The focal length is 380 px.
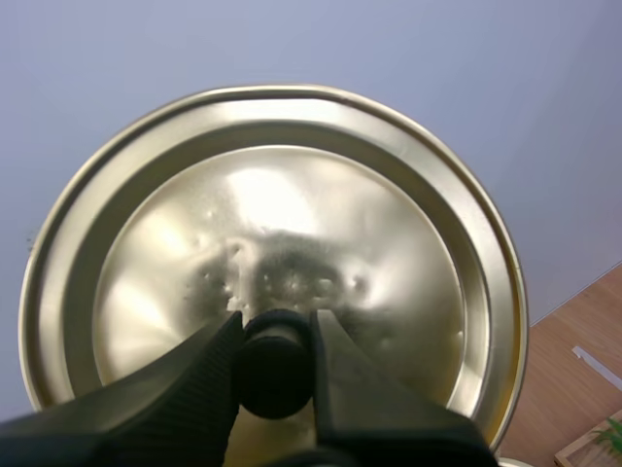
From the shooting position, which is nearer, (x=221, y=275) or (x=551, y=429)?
(x=221, y=275)

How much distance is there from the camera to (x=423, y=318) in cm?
15.9

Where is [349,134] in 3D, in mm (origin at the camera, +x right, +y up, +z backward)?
(12, 39, -150)

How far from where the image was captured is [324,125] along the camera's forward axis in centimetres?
14.8

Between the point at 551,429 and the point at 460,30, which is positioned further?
the point at 551,429

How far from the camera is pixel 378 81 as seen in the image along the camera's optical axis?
0.297 m

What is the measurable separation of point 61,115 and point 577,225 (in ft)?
1.884

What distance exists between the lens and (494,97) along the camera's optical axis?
1.128ft

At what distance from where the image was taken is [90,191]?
0.146m

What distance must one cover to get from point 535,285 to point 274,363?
0.534m

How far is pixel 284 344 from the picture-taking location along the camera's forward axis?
10.9cm

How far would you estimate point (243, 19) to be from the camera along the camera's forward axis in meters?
0.248

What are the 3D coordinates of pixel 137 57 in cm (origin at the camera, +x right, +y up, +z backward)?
(-11.4, 11.1, -23.8)

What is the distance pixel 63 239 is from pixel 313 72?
7.95 inches

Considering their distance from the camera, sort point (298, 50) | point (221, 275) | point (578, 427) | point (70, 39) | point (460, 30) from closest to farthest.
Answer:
point (221, 275)
point (70, 39)
point (298, 50)
point (460, 30)
point (578, 427)

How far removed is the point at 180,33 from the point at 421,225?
198 millimetres

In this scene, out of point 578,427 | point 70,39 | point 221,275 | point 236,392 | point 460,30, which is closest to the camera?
point 236,392

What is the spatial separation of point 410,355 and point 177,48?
0.757 feet

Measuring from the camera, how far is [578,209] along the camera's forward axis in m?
0.480

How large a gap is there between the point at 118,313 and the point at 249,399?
79 mm

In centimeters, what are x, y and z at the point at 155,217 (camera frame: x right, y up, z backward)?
(-6.6, 0.6, -15.4)

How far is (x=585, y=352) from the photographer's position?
52.8 centimetres

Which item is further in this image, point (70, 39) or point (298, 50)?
point (298, 50)
